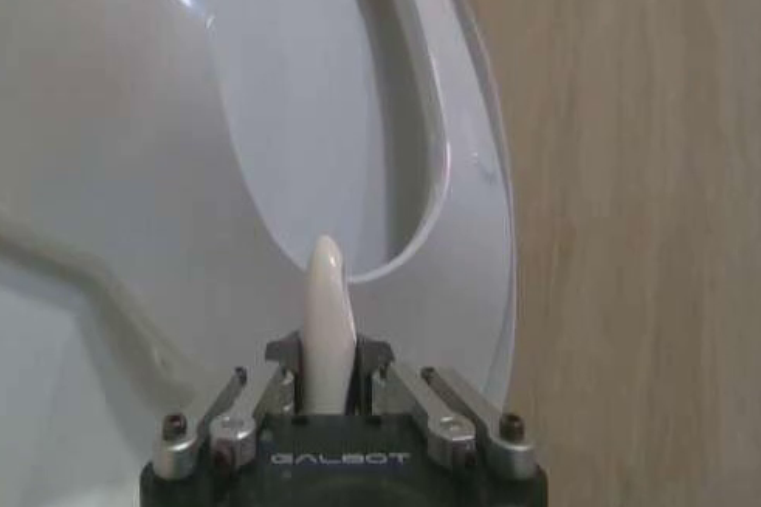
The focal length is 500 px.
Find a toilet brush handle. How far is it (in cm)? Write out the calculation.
Pixel: (327, 324)
Endpoints: (303, 325), (355, 325)
Span in pixels = 355 − 303 = 52 px
Actual span ≈ 1.9 cm
Distance = focal length × actual span / span in pixels = 500 × 1.9 / 52 = 18.3 cm
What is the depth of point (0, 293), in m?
0.217
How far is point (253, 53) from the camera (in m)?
0.344
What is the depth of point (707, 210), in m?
0.530
